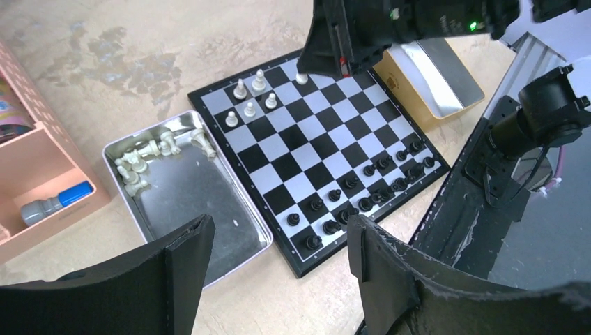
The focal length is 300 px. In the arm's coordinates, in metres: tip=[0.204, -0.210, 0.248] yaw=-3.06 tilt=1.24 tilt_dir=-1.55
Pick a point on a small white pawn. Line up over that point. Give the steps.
Small white pawn: pixel (132, 188)
Spot straight below the gripper: (258, 266)
Gap right in the image ≈ -0.153 m
Gap up in the image ≈ 0.083 m
Image right, in the arm's axes = (cos(yaw), sin(yaw)) = (cos(-3.06), sin(-3.06)) = (-0.997, -0.082)
Image up, in the arm's axes = (-sin(yaw), cos(yaw)) = (0.082, -0.997)
Move = gap right × image right + gap up × image up = -0.153 × (-0.997, -0.082) + 0.083 × (0.082, -0.997) = (0.159, -0.070) m
Goal = tip + move = (0.204, -0.210) + (0.159, -0.070) = (0.363, -0.280) m
Distance to move = √(0.159² + (-0.070)²) = 0.174 m
Already lined up (within 0.02 m)? 0.174 ≥ 0.02, so no
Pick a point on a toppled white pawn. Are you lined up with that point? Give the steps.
Toppled white pawn: pixel (198, 134)
Spot straight below the gripper: (258, 266)
Gap right in the image ≈ -0.087 m
Gap up in the image ≈ 0.159 m
Image right, in the arm's axes = (cos(yaw), sin(yaw)) = (cos(-3.06), sin(-3.06)) = (-0.997, -0.082)
Image up, in the arm's axes = (-sin(yaw), cos(yaw)) = (0.082, -0.997)
Move = gap right × image right + gap up × image up = -0.087 × (-0.997, -0.082) + 0.159 × (0.082, -0.997) = (0.100, -0.151) m
Goal = tip + move = (0.204, -0.210) + (0.100, -0.151) = (0.304, -0.361) m
Distance to move = √(0.100² + (-0.151)²) = 0.181 m
Lined up (within 0.02 m)? 0.181 ≥ 0.02, so no
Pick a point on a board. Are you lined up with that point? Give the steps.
Board: pixel (298, 149)
Spot straight below the gripper: (258, 266)
Gap right in the image ≈ 0.045 m
Gap up in the image ≈ 0.151 m
Image right, in the arm's axes = (cos(yaw), sin(yaw)) = (cos(-3.06), sin(-3.06)) = (-0.997, -0.082)
Image up, in the arm's axes = (-sin(yaw), cos(yaw)) = (0.082, -0.997)
Move = gap right × image right + gap up × image up = 0.045 × (-0.997, -0.082) + 0.151 × (0.082, -0.997) = (-0.032, -0.154) m
Goal = tip + move = (0.204, -0.210) + (-0.032, -0.154) = (0.172, -0.364) m
Distance to move = √((-0.032)² + (-0.154)²) = 0.157 m
Lined up (within 0.02 m)? 0.157 ≥ 0.02, so no
